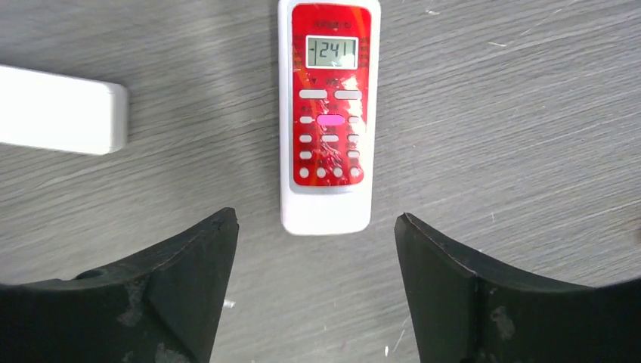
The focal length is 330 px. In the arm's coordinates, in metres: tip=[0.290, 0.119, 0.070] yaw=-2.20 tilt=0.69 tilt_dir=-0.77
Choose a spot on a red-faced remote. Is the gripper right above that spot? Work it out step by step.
Red-faced remote: at (326, 114)
Going straight down, the gripper lands at: (309, 198)
Error right in the image ≈ 0.009 m
Error up in the image ≈ 0.047 m
Image right, in the arm's axes = (cos(yaw), sin(yaw)) = (cos(-2.20), sin(-2.20)) = (-0.589, -0.808)
Image up, in the arm's axes = (-sin(yaw), cos(yaw)) = (0.808, -0.589)
Move = error right × image right + error up × image up = 0.009 × (-0.589, -0.808) + 0.047 × (0.808, -0.589) = (0.033, -0.035) m
Goal = tip + move = (0.290, 0.119) + (0.033, -0.035) = (0.323, 0.084) m
Distance to move = √(0.033² + (-0.035)²) = 0.048 m
Lined up (within 0.02 m)? 0.048 ≥ 0.02, so no
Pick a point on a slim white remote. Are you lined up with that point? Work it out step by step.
Slim white remote: at (60, 119)
Going straight down, the gripper lands at: (309, 198)
Error right in the image ≈ -0.120 m
Error up in the image ≈ 0.045 m
Image right, in the arm's axes = (cos(yaw), sin(yaw)) = (cos(-2.20), sin(-2.20)) = (-0.589, -0.808)
Image up, in the arm's axes = (-sin(yaw), cos(yaw)) = (0.808, -0.589)
Move = error right × image right + error up × image up = -0.120 × (-0.589, -0.808) + 0.045 × (0.808, -0.589) = (0.107, 0.070) m
Goal = tip + move = (0.290, 0.119) + (0.107, 0.070) = (0.397, 0.189) m
Distance to move = √(0.107² + 0.070²) = 0.128 m
Lined up (within 0.02 m)? 0.128 ≥ 0.02, so no
